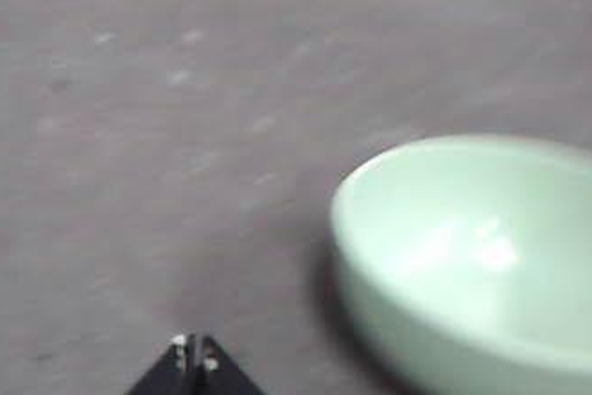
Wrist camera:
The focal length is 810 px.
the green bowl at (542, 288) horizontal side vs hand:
right
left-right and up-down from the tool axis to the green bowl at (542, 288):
14.6 cm right, 8.3 cm down
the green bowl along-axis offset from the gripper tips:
19.4 cm
